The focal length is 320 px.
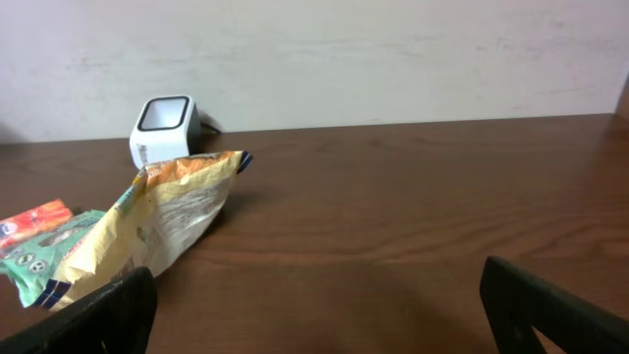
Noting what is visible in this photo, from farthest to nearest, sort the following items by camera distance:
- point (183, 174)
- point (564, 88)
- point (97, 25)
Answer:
1. point (564, 88)
2. point (97, 25)
3. point (183, 174)

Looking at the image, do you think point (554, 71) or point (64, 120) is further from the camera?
point (64, 120)

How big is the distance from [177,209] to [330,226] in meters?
0.167

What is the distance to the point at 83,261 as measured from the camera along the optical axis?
224 mm

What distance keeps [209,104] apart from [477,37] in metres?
0.474

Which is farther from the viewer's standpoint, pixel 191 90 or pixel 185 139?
pixel 191 90

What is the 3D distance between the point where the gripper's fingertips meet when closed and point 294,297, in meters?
0.211

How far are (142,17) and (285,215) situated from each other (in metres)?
0.402

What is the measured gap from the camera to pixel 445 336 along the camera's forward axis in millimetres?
250

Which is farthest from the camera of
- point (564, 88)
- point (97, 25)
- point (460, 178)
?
point (564, 88)

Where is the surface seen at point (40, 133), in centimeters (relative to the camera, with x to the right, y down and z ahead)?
(-53.1, -8.3, 61.9)

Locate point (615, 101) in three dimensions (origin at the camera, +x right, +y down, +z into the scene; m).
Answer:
(0.556, -0.135, 0.578)

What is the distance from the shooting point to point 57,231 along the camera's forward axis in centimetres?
33.4

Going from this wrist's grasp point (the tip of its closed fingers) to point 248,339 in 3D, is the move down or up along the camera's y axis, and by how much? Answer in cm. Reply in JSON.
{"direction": "down", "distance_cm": 9.9}

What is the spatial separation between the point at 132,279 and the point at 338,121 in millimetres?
543

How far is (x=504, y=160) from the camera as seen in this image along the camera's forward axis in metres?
0.472

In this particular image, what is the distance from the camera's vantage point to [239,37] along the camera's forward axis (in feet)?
1.711

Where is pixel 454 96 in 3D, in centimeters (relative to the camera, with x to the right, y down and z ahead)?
(25.9, -14.3, 57.5)

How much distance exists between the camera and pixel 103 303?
0.241 ft

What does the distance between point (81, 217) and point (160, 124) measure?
0.186 metres

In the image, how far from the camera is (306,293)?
0.963 ft

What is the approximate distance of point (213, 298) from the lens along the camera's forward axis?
0.966ft

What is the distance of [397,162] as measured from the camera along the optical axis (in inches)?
19.11

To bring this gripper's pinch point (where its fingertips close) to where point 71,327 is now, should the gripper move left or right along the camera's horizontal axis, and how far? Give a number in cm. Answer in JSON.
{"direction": "left", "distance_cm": 4.9}

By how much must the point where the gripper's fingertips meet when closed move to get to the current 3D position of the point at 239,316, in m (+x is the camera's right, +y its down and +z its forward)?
(-0.063, 0.088, 0.183)

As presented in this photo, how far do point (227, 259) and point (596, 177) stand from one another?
484mm

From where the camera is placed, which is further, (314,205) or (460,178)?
(460,178)
